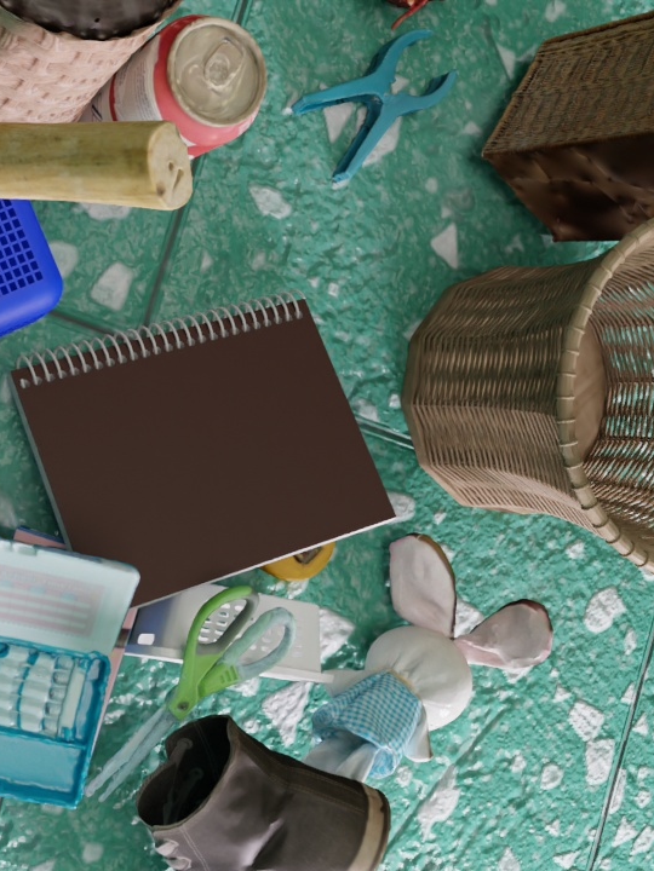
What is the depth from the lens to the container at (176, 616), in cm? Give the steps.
Opposite edges: (136, 616), (320, 645)
Real span across the line of sight ≈ 12.2 cm
Span in the image = √((320 − 136)² + (645 − 616)²) = 186 px
Focal length ≈ 1110 px
Distance = focal length × real span / span in the image = 1110 × 12.2 / 186 = 72.8 cm
